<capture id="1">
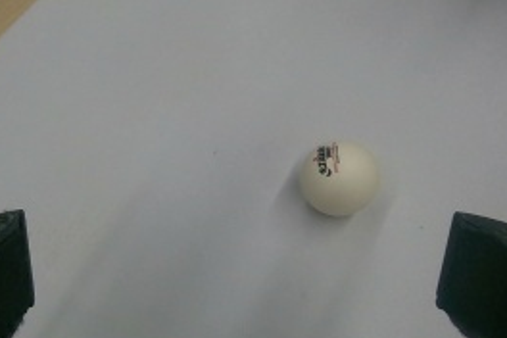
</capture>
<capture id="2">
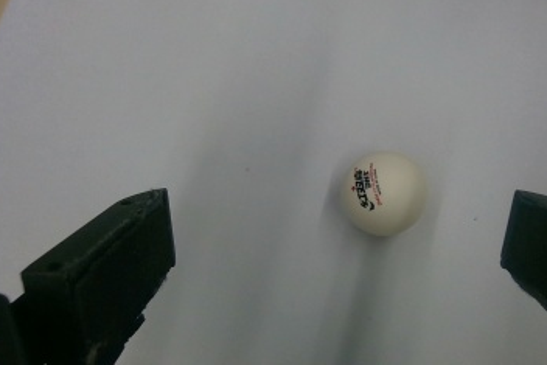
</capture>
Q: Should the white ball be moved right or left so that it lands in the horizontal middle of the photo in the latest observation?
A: Left
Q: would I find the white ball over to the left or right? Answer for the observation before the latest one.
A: Right
